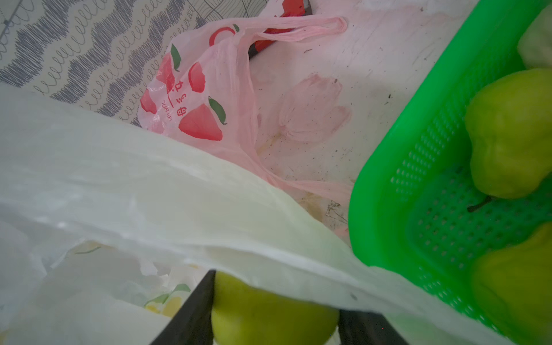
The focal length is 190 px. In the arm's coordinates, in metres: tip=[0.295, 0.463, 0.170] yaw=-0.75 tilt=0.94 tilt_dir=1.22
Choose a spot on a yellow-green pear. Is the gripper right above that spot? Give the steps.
Yellow-green pear: pixel (268, 308)
Going straight down, the gripper lands at: (274, 278)
Error right in the picture ≈ 0.007 m, ignoring height (the point only appears left of the landing spot because of the viewpoint)
Error up in the picture ≈ -0.007 m
Picture right, in the arm's axes = (cos(yaw), sin(yaw)) = (cos(-0.75), sin(-0.75)) = (0.732, -0.682)
Picture up, in the arm's axes = (-sin(yaw), cos(yaw)) = (0.682, 0.732)
Move = error right × picture right + error up × picture up = 0.007 × (0.732, -0.682) + (-0.007) × (0.682, 0.732) = (0.000, -0.010) m
Target = tip + move = (0.295, 0.463) + (0.000, -0.010) = (0.295, 0.453) m
Length of the move = √(0.000² + (-0.010)²) = 0.010 m
Lined up (within 0.02 m)? 0.010 < 0.02, so yes
